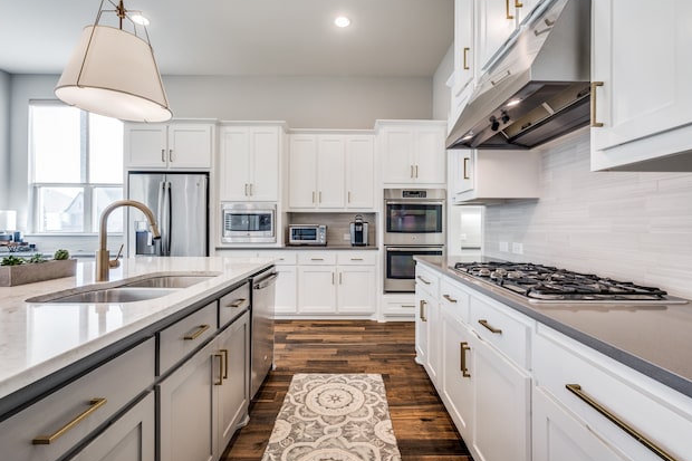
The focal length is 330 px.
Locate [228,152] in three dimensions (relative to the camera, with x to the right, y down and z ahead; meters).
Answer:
(-1.47, -0.98, 4.14)

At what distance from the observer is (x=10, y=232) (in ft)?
14.7

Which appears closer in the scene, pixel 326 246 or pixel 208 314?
pixel 208 314

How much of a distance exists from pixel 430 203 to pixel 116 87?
10.8 feet

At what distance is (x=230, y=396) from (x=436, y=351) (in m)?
1.28

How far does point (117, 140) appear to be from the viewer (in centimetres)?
498

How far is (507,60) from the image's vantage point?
1513 mm

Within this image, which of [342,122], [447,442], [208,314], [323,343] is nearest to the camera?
[208,314]

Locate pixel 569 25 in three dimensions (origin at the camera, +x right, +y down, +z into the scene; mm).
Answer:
(778, -713, 1140)

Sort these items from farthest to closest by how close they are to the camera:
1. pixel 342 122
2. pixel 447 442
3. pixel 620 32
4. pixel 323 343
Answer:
pixel 342 122 > pixel 323 343 > pixel 447 442 > pixel 620 32

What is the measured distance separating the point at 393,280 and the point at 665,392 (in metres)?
3.48

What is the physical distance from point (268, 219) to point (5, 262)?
285 cm

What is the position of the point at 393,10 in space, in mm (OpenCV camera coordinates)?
(472, -2184, 3270)

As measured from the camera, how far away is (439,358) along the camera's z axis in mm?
2109

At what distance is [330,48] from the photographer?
400 cm

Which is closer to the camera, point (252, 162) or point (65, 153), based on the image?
point (252, 162)

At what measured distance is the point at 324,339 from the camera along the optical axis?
3.43m

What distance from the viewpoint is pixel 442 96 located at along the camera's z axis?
168 inches

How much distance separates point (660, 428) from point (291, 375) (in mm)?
2353

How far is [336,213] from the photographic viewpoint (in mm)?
4696

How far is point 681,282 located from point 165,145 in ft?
15.1

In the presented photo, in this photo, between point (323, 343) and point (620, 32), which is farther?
point (323, 343)

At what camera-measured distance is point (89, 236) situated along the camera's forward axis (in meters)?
4.85
